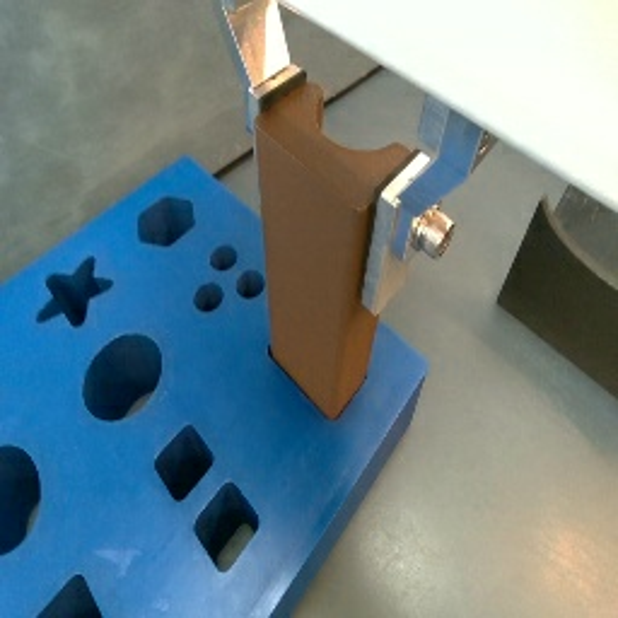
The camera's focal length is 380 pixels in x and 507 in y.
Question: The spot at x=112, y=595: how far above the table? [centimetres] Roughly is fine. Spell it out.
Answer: five centimetres

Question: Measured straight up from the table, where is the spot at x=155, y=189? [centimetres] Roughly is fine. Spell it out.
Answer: five centimetres

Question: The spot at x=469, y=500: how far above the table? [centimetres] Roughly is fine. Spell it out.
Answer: zero centimetres

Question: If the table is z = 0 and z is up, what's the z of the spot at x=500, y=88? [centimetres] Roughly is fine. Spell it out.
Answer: nineteen centimetres

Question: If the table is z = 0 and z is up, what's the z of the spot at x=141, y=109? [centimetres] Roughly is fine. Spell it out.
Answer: six centimetres

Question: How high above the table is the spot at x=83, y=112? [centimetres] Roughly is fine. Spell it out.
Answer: seven centimetres

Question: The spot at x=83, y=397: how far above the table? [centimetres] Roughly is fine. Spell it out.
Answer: five centimetres

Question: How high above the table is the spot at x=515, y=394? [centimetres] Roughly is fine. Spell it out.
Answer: zero centimetres

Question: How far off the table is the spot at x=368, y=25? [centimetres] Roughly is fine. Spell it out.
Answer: nineteen centimetres

